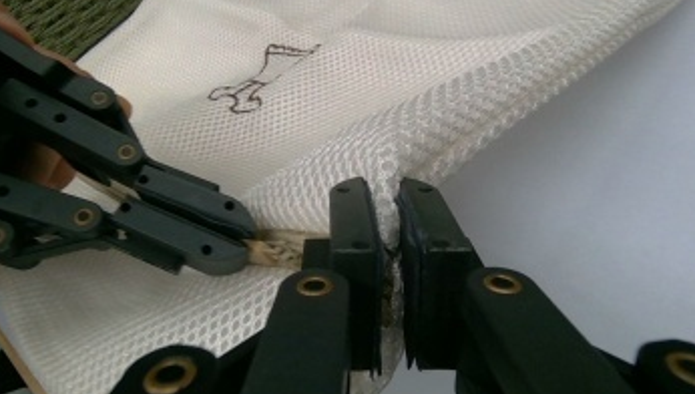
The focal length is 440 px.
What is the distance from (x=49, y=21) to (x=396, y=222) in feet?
1.265

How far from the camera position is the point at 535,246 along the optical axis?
184 millimetres

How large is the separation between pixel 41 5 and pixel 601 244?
1.382 feet

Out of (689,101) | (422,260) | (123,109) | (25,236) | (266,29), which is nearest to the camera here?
(422,260)

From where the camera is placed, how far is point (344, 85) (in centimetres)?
24.7

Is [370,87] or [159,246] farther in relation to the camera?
[370,87]

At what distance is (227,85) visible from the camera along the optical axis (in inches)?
11.26

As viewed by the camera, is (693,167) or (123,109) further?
(693,167)

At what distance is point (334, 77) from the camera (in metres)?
0.251

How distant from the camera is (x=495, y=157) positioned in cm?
21.2

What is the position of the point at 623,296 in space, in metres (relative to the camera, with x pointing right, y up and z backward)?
(0.106, -0.038, -0.169)

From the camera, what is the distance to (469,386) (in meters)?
0.072

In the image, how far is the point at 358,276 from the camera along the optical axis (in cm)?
7.7

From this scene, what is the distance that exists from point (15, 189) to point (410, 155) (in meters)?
0.110

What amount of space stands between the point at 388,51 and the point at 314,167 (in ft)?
0.459

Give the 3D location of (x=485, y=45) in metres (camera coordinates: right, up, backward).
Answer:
(0.073, 0.080, -0.229)

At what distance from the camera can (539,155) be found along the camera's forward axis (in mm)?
205

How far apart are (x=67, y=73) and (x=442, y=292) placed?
0.132 m

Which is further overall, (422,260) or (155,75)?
(155,75)

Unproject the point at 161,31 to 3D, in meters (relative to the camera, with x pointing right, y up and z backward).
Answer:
(-0.150, 0.135, -0.346)

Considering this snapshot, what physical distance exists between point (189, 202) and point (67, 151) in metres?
0.045

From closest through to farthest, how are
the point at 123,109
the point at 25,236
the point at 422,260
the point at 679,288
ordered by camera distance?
the point at 422,260
the point at 25,236
the point at 123,109
the point at 679,288

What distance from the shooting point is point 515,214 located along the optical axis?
7.60 inches
